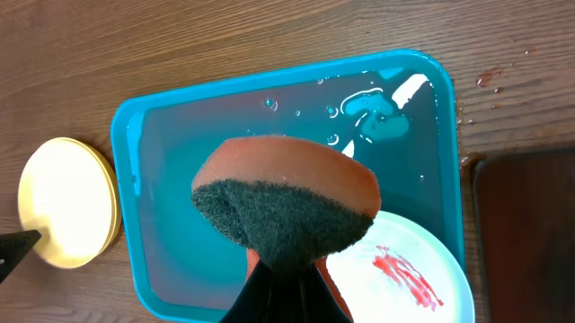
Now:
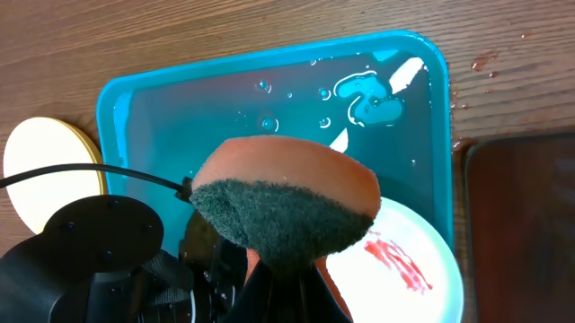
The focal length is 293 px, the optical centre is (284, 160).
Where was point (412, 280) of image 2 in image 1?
[422, 296]
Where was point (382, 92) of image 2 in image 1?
[388, 109]
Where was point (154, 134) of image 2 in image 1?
[166, 152]
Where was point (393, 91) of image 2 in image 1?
[399, 108]
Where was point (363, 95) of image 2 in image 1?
[370, 112]
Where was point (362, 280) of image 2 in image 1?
[373, 296]
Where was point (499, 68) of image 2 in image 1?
[504, 84]
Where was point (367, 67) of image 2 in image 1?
[372, 84]
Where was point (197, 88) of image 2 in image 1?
[207, 107]
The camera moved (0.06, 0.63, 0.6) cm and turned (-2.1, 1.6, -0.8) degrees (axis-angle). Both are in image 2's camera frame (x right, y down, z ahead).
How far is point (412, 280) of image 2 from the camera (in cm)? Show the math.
Same point in image 1: (422, 296)
Lens distortion: small
With the camera's turn undone = (422, 296) rotated by (2.1, -1.6, 0.8) degrees = (408, 283)
Parallax in x = 408 - 412 = -4 px, too small to triangulate
Depth ≈ 29.5 cm
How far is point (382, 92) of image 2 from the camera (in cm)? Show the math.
Same point in image 1: (388, 109)
Lens distortion: small
With the camera's turn undone = (388, 109) rotated by (2.1, -1.6, 0.8) degrees = (380, 100)
Parallax in y = 100 - 92 = 8 px, too small to triangulate
Depth ≈ 28.8 cm
